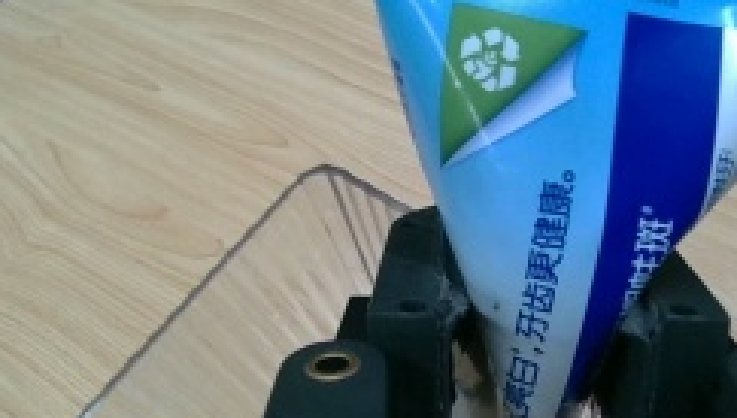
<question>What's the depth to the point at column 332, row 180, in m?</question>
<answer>0.157</answer>
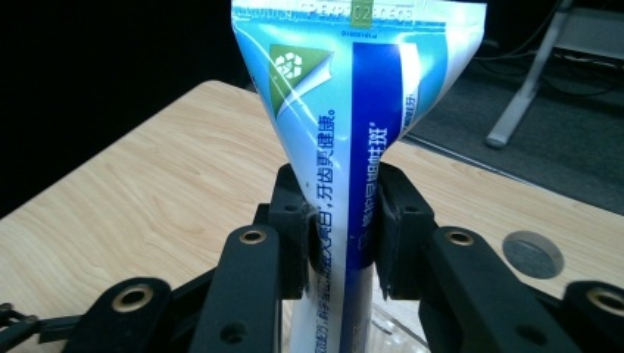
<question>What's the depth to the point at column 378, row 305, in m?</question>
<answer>0.281</answer>
